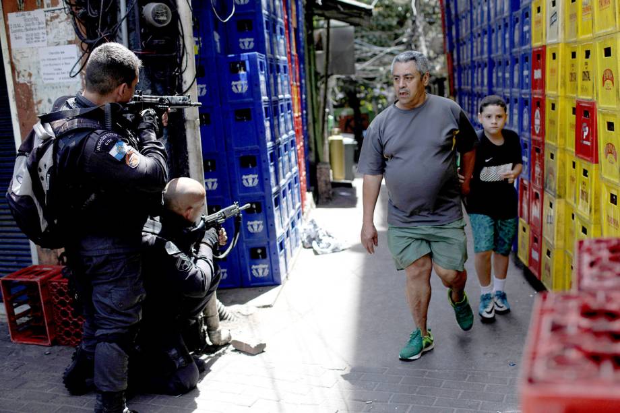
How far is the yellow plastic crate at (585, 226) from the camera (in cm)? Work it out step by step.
Opposite edges: (573, 226), (600, 226)
True size ≈ 20.9 cm
Size in pixels = 600 - 573 = 27 px
Focal length ≈ 610 px
Distance = focal length · true size / size in pixels = 610 · 20.9 / 27 = 472.2 cm
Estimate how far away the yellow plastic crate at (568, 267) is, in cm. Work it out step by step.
Opposite edges: (568, 251), (568, 290)
True size ≈ 32.7 cm
Size in pixels = 290 - 251 = 39 px
Distance = focal length · true size / size in pixels = 610 · 32.7 / 39 = 511.5 cm
